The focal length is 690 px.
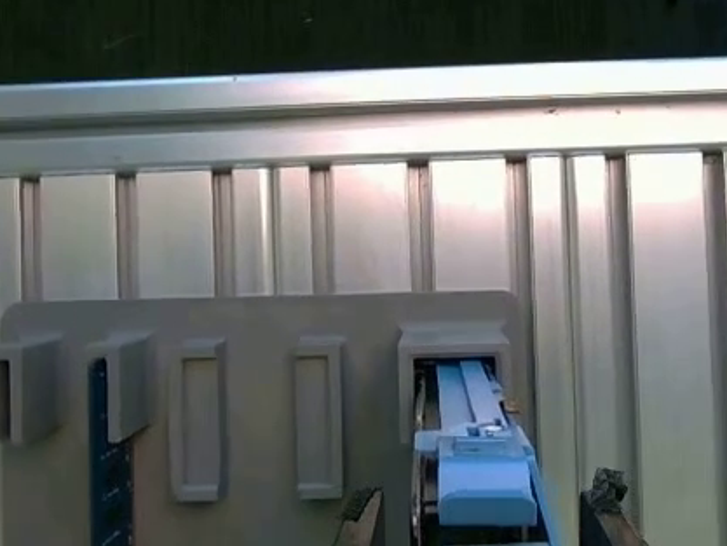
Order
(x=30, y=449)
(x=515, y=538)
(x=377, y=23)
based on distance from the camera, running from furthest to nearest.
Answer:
1. (x=377, y=23)
2. (x=30, y=449)
3. (x=515, y=538)

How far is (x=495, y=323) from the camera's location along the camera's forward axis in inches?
10.50

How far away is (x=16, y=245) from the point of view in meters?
0.293

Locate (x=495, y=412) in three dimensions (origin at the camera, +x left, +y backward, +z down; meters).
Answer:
(-0.032, -0.167, 0.034)

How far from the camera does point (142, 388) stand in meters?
0.274

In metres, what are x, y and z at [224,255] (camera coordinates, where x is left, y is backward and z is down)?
(0.055, -0.285, -0.007)

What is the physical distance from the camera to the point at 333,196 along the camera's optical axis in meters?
0.279

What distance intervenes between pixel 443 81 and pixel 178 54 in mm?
918

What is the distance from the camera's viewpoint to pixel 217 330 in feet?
0.911

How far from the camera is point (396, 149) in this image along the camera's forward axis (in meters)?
0.275

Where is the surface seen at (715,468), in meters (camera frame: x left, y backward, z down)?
(-0.141, -0.268, 0.079)

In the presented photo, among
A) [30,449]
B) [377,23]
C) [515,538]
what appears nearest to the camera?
[515,538]

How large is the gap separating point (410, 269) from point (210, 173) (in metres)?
0.089

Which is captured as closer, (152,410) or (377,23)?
(152,410)

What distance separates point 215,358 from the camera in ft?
0.884

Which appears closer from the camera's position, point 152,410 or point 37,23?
point 152,410

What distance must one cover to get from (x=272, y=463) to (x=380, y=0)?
36.39 inches

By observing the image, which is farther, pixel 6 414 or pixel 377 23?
pixel 377 23

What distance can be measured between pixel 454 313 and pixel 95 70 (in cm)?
101.1

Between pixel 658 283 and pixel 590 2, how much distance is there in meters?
0.895

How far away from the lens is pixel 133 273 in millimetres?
288

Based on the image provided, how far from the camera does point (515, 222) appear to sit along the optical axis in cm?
27.3

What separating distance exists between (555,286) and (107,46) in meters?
1.025
